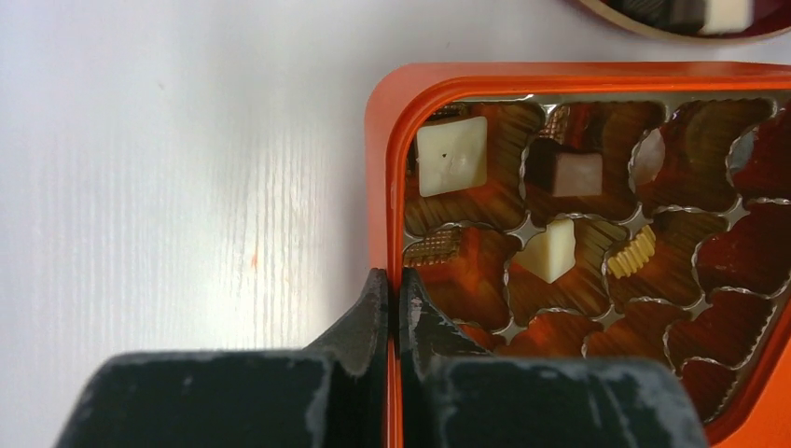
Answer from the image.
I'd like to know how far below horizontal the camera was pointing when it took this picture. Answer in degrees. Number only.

77

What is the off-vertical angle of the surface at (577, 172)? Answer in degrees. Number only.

86

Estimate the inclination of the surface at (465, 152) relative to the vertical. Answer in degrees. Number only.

77

